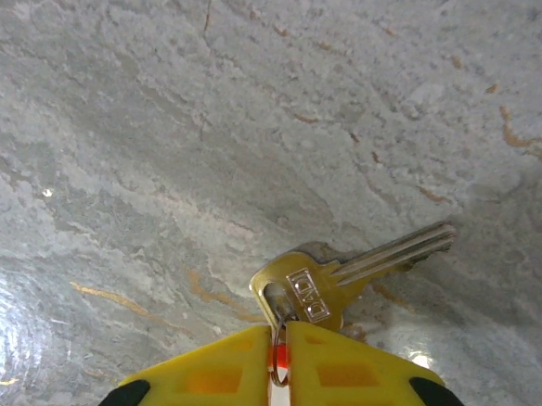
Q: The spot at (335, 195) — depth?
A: It's roughly 3.5 inches from the lens.
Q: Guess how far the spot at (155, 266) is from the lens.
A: Depth: 4.2 inches.
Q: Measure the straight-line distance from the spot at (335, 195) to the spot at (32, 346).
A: That's roughly 4.6 inches.
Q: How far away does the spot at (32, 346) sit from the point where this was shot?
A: Roughly 4.9 inches.
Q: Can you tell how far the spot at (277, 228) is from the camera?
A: 3.7 inches, roughly.
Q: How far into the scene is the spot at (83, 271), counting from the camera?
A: It's about 4.4 inches away.
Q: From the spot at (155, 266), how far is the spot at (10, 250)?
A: roughly 2.1 inches
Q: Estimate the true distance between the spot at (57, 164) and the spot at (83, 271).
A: 1.3 inches or so.
